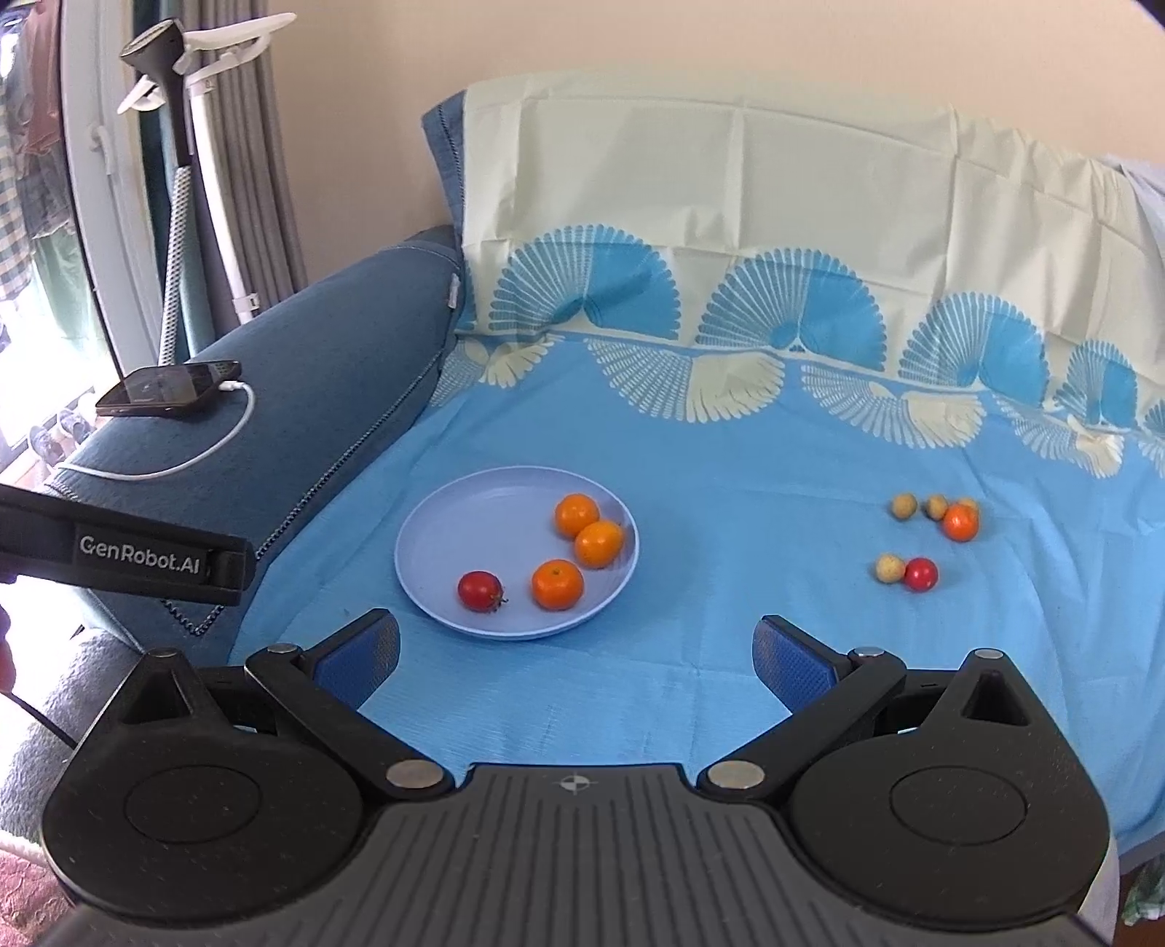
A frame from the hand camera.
The width of the orange seen at 555,583 is 38 millimetres.
When the orange seen at 555,583 and the plate are compared by camera distance, the farther is the plate.
The camera sees the yellow ball seen at 892,567 at a depth of 391 millimetres.
